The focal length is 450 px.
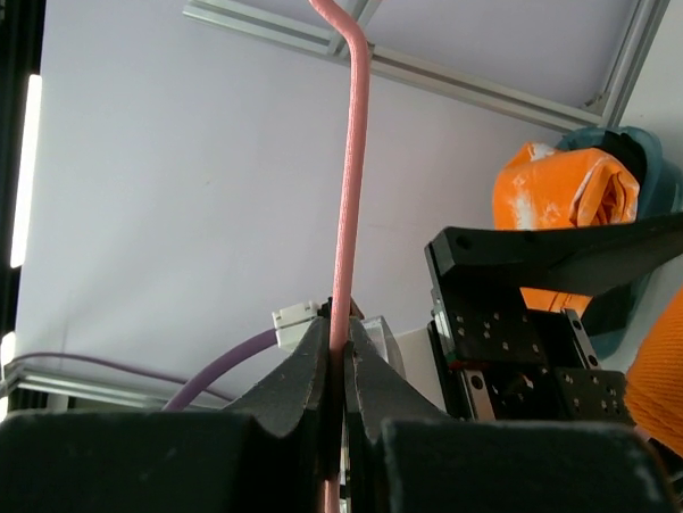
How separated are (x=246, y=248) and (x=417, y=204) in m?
0.323

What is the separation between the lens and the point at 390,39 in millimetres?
729

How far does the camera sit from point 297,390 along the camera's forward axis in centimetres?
8.4

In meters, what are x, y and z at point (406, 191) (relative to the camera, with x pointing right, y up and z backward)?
(0.116, 0.115, -0.795)

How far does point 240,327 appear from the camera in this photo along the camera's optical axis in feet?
2.842

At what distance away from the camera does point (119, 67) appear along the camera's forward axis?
28.33 inches

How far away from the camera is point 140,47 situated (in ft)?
2.336

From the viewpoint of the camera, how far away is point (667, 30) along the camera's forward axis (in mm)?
675

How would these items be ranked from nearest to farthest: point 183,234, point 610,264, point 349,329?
point 349,329 → point 610,264 → point 183,234

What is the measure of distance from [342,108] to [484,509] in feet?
2.531

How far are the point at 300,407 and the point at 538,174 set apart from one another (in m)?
0.657

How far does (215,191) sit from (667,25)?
0.774 m

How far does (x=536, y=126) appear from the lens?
2.540ft

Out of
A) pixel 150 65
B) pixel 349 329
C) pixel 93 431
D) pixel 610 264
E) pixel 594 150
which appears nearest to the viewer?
pixel 93 431

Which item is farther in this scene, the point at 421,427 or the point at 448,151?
the point at 448,151

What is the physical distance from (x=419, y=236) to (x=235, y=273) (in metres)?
0.349

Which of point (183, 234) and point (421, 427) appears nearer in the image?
point (421, 427)

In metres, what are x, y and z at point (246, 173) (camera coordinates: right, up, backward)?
(-0.166, 0.145, -0.780)

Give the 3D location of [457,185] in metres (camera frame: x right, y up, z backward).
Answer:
(0.209, 0.127, -0.800)

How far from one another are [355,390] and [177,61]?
0.770m

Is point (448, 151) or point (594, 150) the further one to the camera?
point (448, 151)

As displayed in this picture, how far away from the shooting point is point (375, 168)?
0.778 metres

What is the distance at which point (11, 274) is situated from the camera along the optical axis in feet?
2.669
